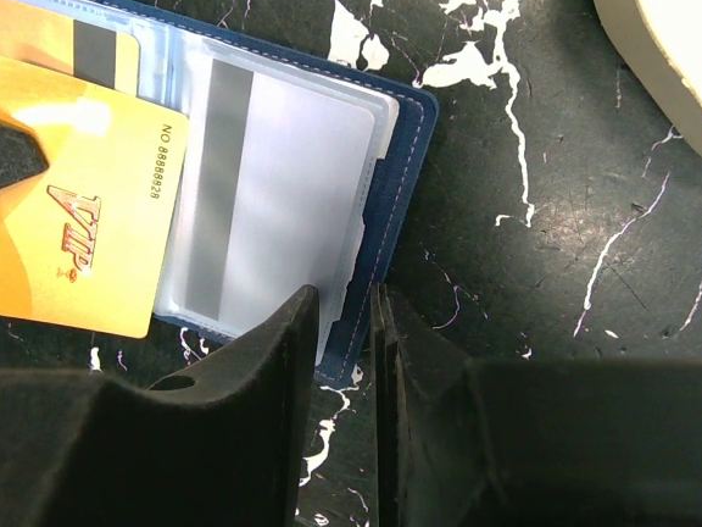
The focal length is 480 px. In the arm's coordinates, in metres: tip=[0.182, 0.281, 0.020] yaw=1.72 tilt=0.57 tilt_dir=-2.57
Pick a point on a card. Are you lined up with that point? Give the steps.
Card: pixel (72, 237)
Going straight down, the gripper lands at: (345, 290)
Error right in the image ≈ -0.087 m
Error up in the image ≈ 0.014 m
Image right, in the arm's axes = (cos(yaw), sin(yaw)) = (cos(1.72), sin(1.72)) = (-0.149, 0.989)
Image up, in the arm's axes = (-sin(yaw), cos(yaw)) = (-0.989, -0.149)
Move = error right * image right + error up * image up = -0.087 * (-0.149, 0.989) + 0.014 * (-0.989, -0.149) = (-0.001, -0.088) m
Goal = tip + move = (0.182, 0.281) + (-0.001, -0.088) = (0.181, 0.193) m
Length of the move = sqrt((-0.001)^2 + (-0.088)^2) = 0.088 m
Lined up (within 0.02 m)? 0.088 >= 0.02, so no
